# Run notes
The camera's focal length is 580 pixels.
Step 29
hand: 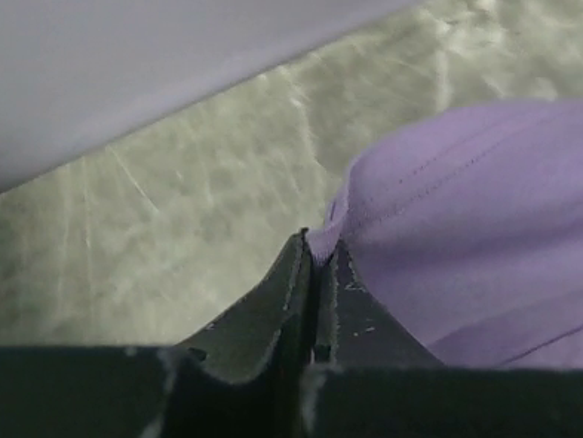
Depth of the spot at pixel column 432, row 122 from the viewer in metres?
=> Its depth is about 0.162 meters.
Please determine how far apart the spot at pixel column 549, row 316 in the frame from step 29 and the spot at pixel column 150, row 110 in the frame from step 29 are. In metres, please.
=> 0.187 meters
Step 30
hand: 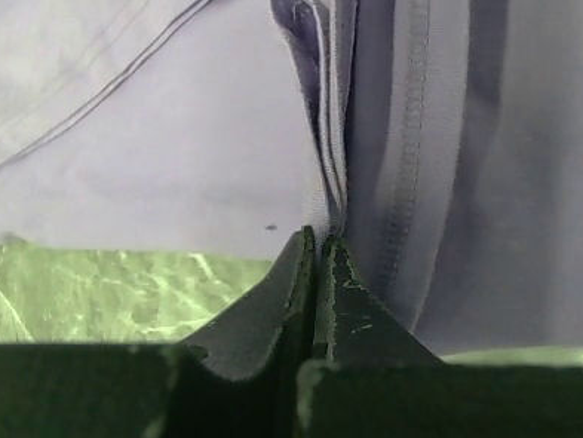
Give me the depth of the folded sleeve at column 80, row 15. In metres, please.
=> Looks like 0.274 meters.
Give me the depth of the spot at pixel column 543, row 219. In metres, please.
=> It's about 0.173 meters away.
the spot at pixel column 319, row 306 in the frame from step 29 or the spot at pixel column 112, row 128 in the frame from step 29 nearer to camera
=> The spot at pixel column 319, row 306 in the frame from step 29.
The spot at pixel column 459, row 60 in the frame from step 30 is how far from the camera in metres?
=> Depth: 0.163 meters.
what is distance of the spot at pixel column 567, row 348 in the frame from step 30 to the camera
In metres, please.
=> Roughly 0.178 meters from the viewpoint.
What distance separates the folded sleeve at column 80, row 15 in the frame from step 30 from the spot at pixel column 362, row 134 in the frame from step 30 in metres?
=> That's roughly 0.176 meters.
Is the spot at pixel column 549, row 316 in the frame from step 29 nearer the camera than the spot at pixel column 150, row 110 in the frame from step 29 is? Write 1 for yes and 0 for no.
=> 1
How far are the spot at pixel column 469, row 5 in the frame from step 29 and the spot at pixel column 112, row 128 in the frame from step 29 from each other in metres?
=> approx 0.173 meters
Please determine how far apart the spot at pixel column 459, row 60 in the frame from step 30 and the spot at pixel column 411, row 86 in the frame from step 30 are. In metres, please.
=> 0.016 meters or so.
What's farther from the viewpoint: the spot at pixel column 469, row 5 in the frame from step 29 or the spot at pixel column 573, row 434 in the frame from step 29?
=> The spot at pixel column 469, row 5 in the frame from step 29 lies farther out.
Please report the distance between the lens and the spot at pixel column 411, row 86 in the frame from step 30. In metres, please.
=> About 0.164 meters.
